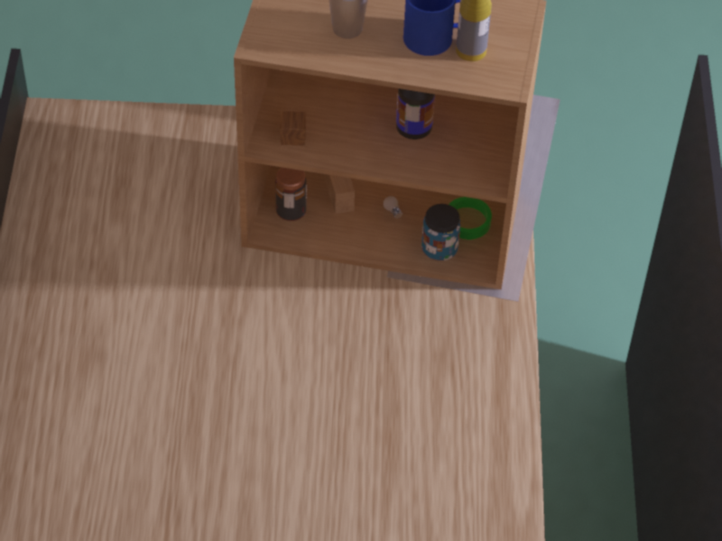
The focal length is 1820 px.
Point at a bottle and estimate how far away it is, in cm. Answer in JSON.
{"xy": [414, 114], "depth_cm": 342.7}
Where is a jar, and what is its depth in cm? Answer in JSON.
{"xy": [291, 194], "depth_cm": 361.5}
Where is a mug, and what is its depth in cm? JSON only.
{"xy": [429, 25], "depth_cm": 320.0}
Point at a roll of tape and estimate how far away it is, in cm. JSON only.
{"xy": [478, 206], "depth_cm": 370.7}
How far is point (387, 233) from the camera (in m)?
3.67
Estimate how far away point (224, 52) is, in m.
5.27
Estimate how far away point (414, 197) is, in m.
3.73
